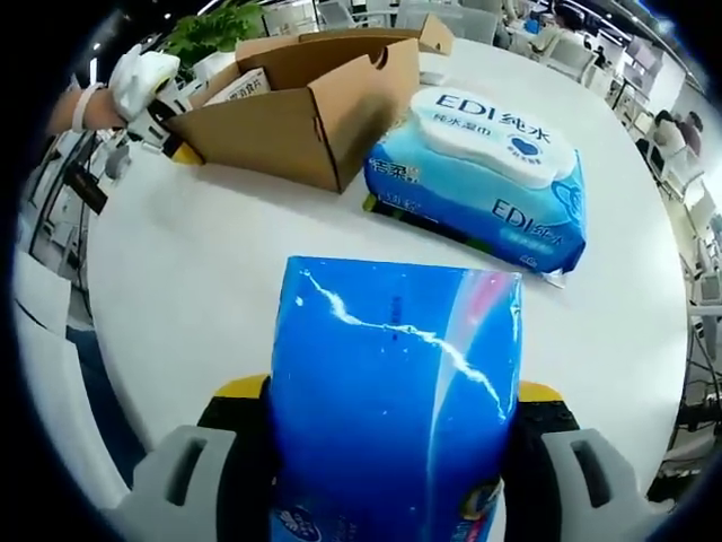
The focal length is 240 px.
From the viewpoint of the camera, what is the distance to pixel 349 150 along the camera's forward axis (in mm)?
153

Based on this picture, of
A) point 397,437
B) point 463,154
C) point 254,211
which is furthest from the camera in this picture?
point 254,211

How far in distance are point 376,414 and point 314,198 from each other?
0.164 metres

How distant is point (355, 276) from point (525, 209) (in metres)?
0.096

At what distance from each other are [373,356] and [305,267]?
36 mm

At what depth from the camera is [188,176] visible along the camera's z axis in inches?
8.94

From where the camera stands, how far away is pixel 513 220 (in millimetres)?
113

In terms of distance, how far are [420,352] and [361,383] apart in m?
0.020

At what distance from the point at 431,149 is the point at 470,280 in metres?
0.079

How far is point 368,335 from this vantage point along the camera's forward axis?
0.069 meters

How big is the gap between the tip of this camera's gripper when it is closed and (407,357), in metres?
0.069

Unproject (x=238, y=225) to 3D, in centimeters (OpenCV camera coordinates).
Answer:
(-12.1, -4.4, 17.8)

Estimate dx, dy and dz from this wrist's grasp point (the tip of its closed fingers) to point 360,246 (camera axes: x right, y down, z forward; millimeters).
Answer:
(-23, -75, 30)

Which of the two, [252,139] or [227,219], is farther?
[227,219]

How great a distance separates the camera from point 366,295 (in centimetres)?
7.3

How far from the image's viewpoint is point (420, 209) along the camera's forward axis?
0.476 ft

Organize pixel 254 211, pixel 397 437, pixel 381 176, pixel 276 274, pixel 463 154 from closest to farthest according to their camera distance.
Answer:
pixel 397 437 < pixel 463 154 < pixel 381 176 < pixel 276 274 < pixel 254 211

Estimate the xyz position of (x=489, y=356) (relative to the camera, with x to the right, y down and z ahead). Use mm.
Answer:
(35, 25, 66)

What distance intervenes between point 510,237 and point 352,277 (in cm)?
10.2

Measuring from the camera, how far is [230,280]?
157mm

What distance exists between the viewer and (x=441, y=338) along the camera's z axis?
0.068 metres

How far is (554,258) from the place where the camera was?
11.5cm

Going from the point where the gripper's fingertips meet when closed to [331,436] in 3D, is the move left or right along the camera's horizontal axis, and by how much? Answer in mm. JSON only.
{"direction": "left", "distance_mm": 26}

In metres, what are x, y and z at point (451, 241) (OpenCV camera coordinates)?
(0.050, -0.024, 0.154)

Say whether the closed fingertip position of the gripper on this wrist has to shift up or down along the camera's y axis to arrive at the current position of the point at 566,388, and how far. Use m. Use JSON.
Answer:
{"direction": "down", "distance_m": 0.020}

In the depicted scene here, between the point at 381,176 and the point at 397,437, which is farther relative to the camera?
the point at 381,176

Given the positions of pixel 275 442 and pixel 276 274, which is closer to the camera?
pixel 275 442
